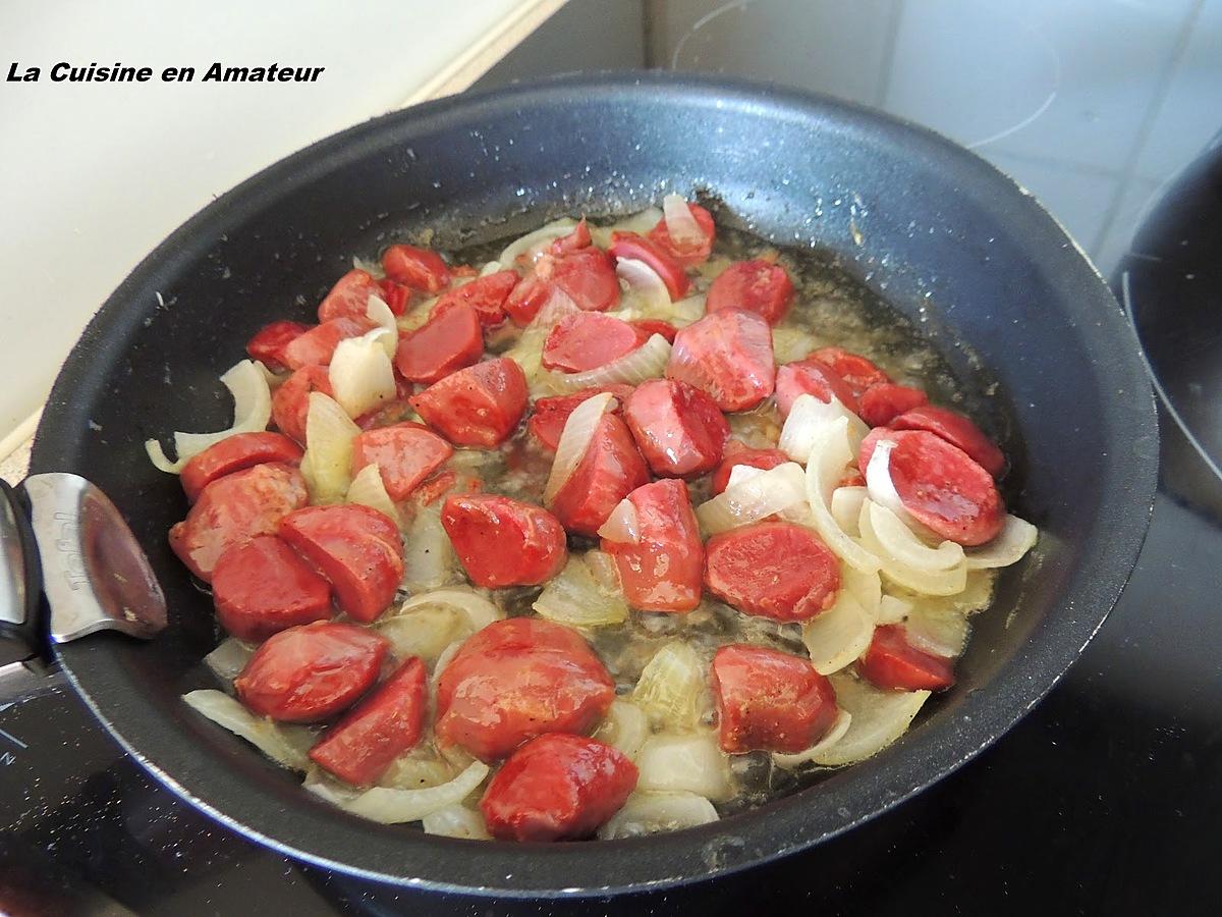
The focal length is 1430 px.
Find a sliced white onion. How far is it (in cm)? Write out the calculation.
Pixel: (404, 799)
Opposite edges: (311, 791), (483, 780)
Span in the image = √((483 − 311)² + (791 − 780)²) = 172 px
Real span ≈ 3.7 cm
Distance from the camera = focal length × real span / span in the image = 1430 × 3.7 / 172 = 30.8 cm
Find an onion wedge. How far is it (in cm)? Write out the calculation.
Pixel: (243, 417)
Opposite edges: (158, 469), (267, 381)
Span in the image = √((267 − 158)² + (469 − 381)²) = 140 px
Real span ≈ 3.7 cm
Distance from the camera = focal length × real span / span in the image = 1430 × 3.7 / 140 = 37.8 cm
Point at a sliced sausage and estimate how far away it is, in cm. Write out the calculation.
Pixel: (519, 687)
Opposite edges: (438, 709), (601, 664)
Span in the image = √((601 − 438)² + (709 − 664)²) = 169 px
Real span ≈ 3.7 cm
Distance from the camera = focal length × real span / span in the image = 1430 × 3.7 / 169 = 31.3 cm
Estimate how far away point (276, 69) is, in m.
0.438
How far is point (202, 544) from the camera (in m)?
0.345
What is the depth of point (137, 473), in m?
0.354
